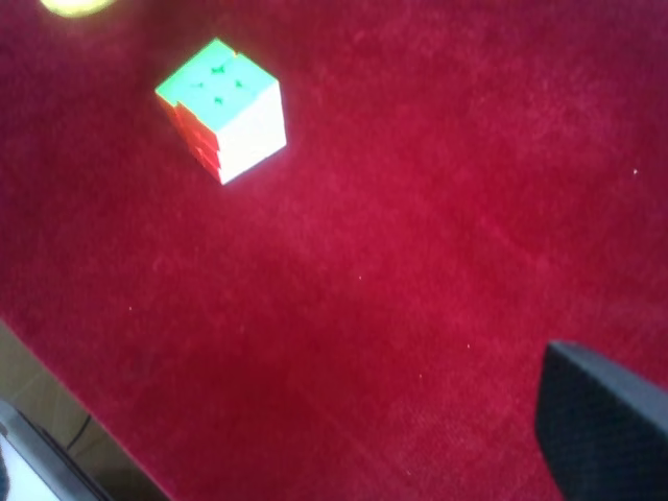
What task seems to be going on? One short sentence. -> The gripper may be approaching a puzzle cube on a red cloth, but it isn't holding it yet.
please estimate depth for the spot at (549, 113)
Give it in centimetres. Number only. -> 46.6
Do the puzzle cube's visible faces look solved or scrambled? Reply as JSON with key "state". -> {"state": "solved"}
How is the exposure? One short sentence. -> The image is brightly lit, with the cube's white side and the yellow object at the top overexposed.
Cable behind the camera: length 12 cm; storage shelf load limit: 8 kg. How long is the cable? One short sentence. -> The cable is 12 cm long.
